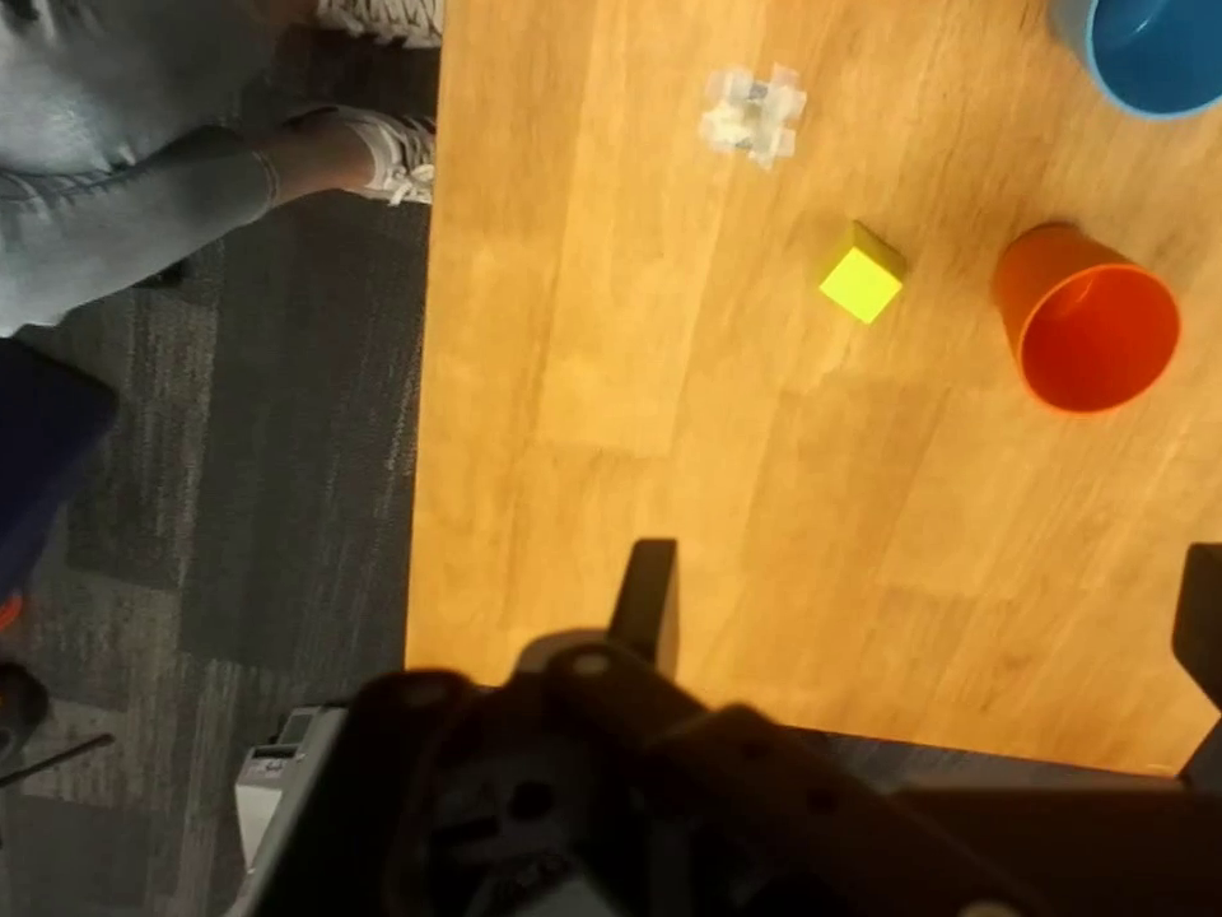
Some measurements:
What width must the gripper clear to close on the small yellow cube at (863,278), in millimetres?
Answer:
36 millimetres.
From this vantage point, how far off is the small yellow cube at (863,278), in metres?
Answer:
0.470 metres.
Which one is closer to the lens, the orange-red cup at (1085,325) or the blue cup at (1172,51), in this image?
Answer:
The blue cup.
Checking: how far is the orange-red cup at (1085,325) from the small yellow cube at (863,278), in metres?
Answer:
0.125 metres.
